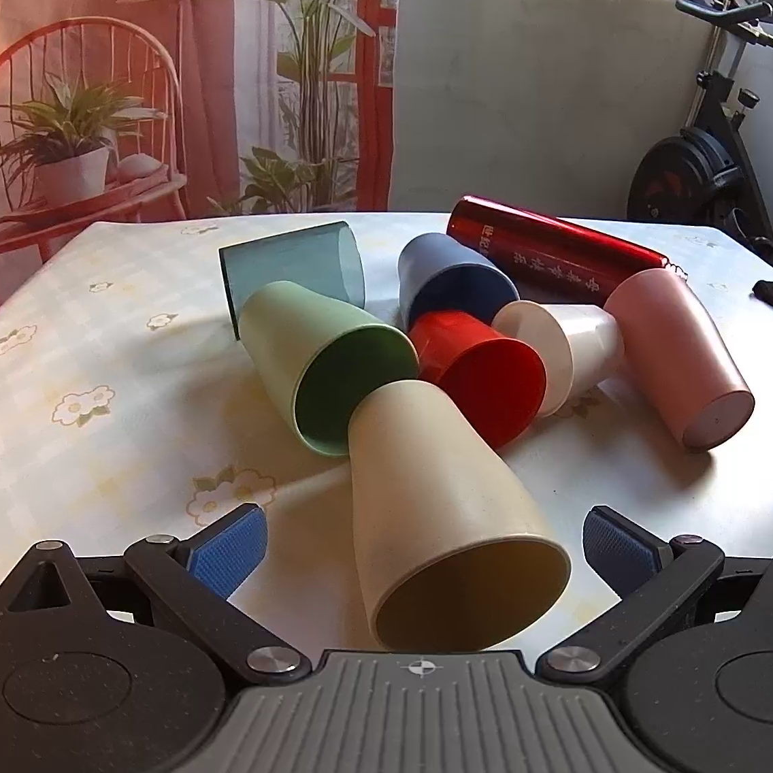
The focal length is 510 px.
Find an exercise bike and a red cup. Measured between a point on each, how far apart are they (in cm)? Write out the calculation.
Exercise bike: pixel (695, 176), depth ≈ 112.0 cm
Red cup: pixel (495, 375), depth ≈ 25.7 cm
Difference in the image plane ≈ 87.9 cm
Depth difference = 112.0 − 25.7 = 86.3 cm
Distance = √(difference in the image plane² + depth difference²) = √(87.9² + 86.3²) = 123.2 cm
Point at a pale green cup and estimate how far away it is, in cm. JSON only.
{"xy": [366, 351], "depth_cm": 25.7}
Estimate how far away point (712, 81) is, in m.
0.980
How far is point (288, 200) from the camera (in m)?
1.027
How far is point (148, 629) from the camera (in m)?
0.061
